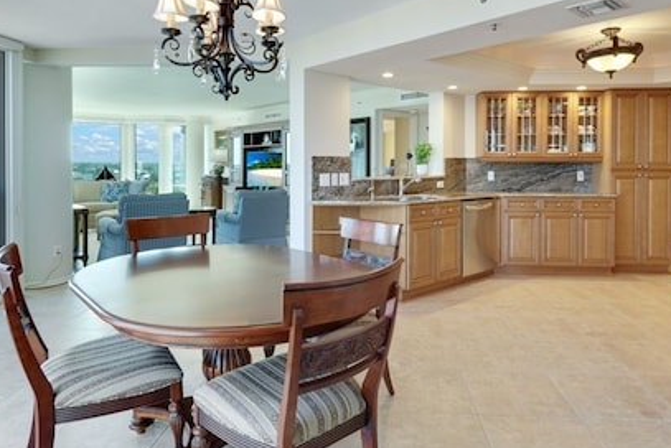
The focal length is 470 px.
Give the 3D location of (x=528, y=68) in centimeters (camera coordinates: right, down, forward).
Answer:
(215, -174, 500)

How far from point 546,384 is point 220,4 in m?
2.67

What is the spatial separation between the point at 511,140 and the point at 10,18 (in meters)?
5.10

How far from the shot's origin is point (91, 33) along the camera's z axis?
4.05 meters

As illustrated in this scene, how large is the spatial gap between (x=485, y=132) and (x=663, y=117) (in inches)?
77.6

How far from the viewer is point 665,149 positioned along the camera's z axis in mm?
5188

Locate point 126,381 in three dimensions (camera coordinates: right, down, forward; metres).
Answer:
(-0.75, 0.55, 1.78)

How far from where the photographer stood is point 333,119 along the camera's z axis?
4508 mm

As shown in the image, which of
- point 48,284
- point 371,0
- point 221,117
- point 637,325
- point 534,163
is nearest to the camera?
point 371,0

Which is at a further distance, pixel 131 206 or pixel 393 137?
pixel 393 137

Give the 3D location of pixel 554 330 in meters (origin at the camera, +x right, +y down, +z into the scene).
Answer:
(1.67, 0.79, 3.61)

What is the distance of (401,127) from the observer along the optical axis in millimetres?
7909

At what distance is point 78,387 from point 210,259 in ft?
2.85

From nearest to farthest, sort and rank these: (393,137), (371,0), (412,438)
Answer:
(412,438) → (371,0) → (393,137)

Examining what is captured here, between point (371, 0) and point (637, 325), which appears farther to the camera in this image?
point (637, 325)

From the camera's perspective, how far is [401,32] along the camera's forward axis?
10.5 feet

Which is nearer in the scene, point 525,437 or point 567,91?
point 525,437

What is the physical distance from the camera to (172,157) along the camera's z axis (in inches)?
463

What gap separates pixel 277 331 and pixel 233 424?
1.19 feet

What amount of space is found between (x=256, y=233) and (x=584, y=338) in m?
3.74

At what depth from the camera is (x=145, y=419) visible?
2.33 m

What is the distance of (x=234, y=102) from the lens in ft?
29.5

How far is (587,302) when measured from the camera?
14.2ft
